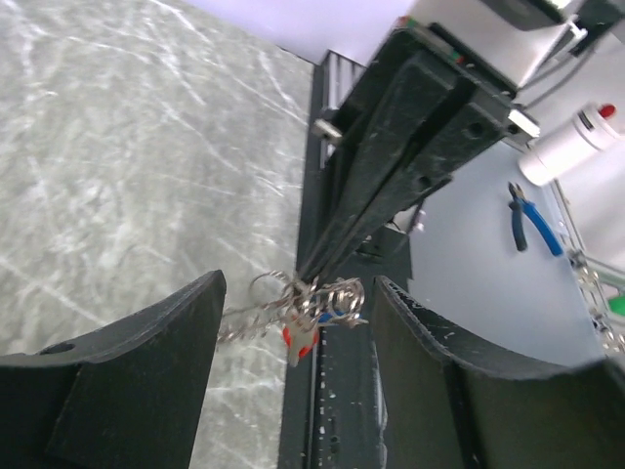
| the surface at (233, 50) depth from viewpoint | 54.5 cm |
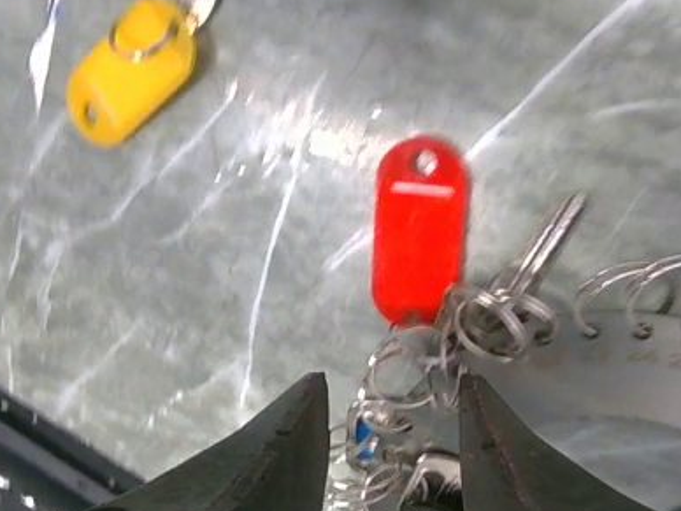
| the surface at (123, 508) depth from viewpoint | 8.1 cm |
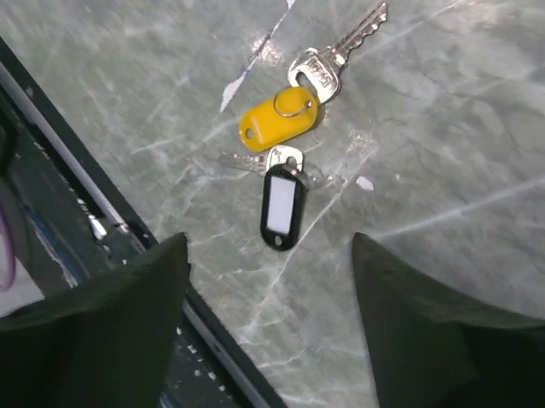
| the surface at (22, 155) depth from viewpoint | 32.4 cm |
